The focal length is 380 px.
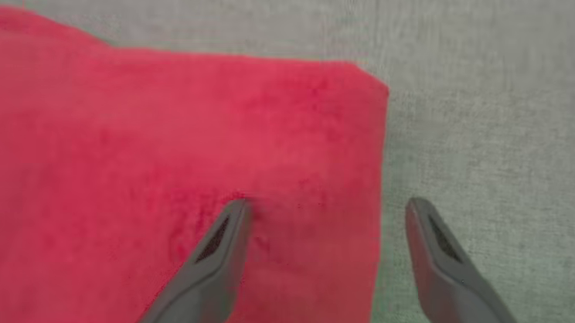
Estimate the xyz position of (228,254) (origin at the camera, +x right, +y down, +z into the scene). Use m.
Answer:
(-0.013, 0.021, 0.088)

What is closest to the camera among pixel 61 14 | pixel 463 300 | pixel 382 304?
pixel 463 300

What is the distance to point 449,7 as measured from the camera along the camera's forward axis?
6.74 inches

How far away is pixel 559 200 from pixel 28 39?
0.211 m

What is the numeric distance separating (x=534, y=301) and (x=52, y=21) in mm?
219

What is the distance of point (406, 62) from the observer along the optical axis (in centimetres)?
16.2

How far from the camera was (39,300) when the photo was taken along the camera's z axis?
12.4cm

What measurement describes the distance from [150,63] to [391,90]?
96 mm

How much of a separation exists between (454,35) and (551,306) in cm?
11.8

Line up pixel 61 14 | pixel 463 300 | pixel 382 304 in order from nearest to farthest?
pixel 463 300 < pixel 382 304 < pixel 61 14

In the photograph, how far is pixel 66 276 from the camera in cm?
12.4

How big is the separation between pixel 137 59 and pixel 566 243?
17.8cm

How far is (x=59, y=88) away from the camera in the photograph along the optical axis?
0.451 feet

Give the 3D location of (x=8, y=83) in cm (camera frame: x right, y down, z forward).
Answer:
(-9.5, -2.7, 13.3)

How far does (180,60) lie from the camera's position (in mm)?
143

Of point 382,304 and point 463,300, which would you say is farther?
point 382,304

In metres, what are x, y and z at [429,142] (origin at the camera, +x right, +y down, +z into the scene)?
(0.058, -0.008, 0.150)

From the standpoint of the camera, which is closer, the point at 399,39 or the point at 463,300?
the point at 463,300

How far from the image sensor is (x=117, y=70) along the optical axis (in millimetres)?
144

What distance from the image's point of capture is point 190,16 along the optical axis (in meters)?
0.173

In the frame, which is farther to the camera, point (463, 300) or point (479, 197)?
point (479, 197)

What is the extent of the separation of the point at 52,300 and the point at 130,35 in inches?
4.31

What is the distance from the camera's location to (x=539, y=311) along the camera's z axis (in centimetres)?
13.2
